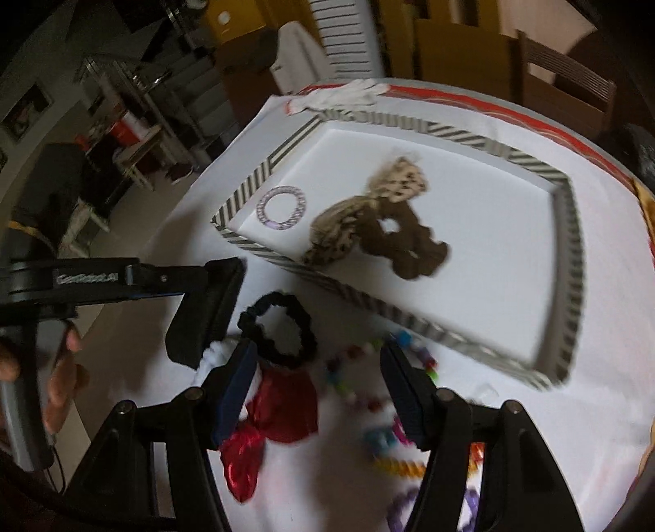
Pick the farther one: the spot at pixel (466, 251) or the spot at pixel (378, 406).
The spot at pixel (466, 251)

Estimate the distance between the camera and the spot at pixel (180, 146).
Around 176.4 centimeters

How far away does the spot at pixel (215, 314) sit from the point where this was shot?
Around 19.5 centimeters

If you measured straight from the spot at pixel (184, 405) to the spot at pixel (273, 116) with a ruler, what would you get?
Around 48.7 centimeters

How do the spot at pixel (184, 405) and the spot at pixel (136, 107) compare, which is closer to the camera?
The spot at pixel (184, 405)

What distance separates the spot at pixel (273, 116) from the camera?
Around 40.1 centimeters

How far is the spot at pixel (378, 406) to the spot at pixel (180, 146)?
Around 240.9 centimeters

Straight-line distance, the spot at pixel (136, 107) to the spot at pixel (466, 251)?
Around 297.9 centimeters

